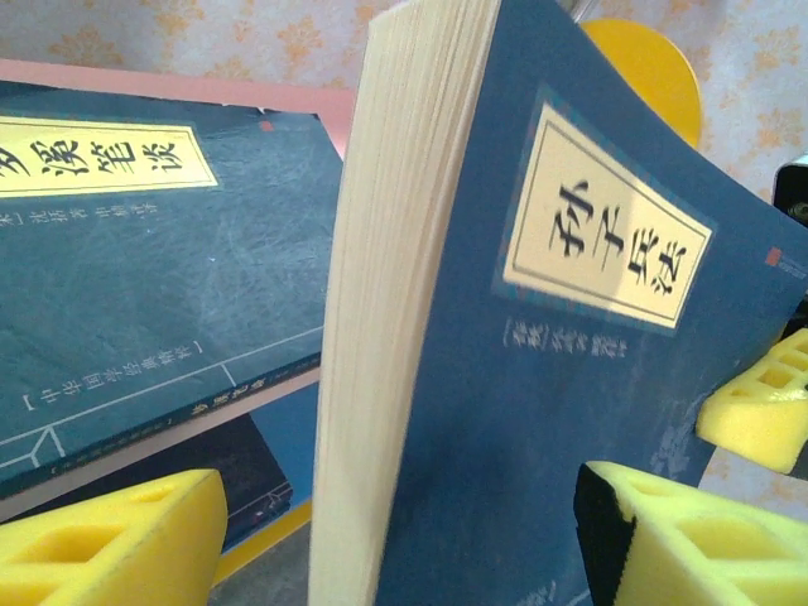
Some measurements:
### Turn this picture through a full turn: is the book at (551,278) then on the right or left of it?
right

### The book would fall on which page of a book spread, right or left, if the image is printed mirrored?
left

